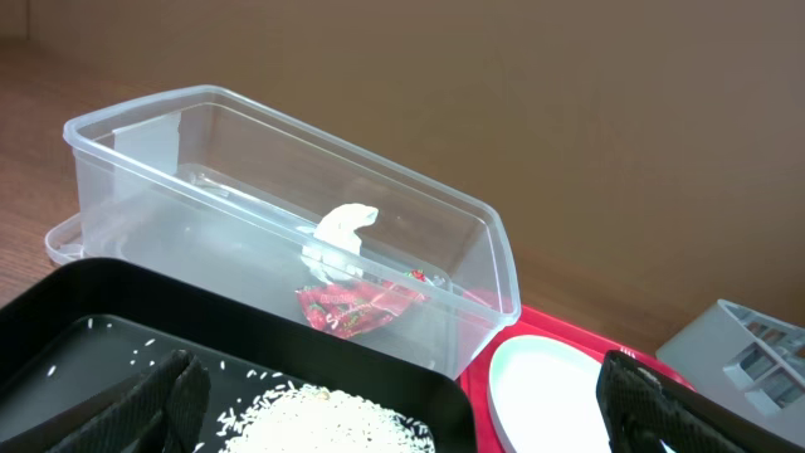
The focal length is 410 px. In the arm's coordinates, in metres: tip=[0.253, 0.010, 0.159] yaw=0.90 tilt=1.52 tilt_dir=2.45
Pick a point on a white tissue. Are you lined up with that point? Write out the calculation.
White tissue: pixel (354, 215)
Spot straight below the gripper: below the picture
Offset right in the picture: about -0.004 m
Offset up in the picture: about 0.271 m
Picture right, in the arm's axes = (cos(yaw), sin(yaw)) = (cos(0.90), sin(0.90)) = (0.622, 0.783)
Picture up, in the arm's axes = (-sin(yaw), cos(yaw)) = (-0.783, 0.622)
Move = offset right * picture right + offset up * picture up = -0.004 * (0.622, 0.783) + 0.271 * (-0.783, 0.622) = (-0.215, 0.165) m
Goal = tip + move = (0.253, 0.010) + (-0.215, 0.165) = (0.038, 0.175) m
Length of the move = sqrt((-0.215)^2 + 0.165^2) = 0.271 m
Lined up (within 0.02 m)? 0.271 >= 0.02, so no
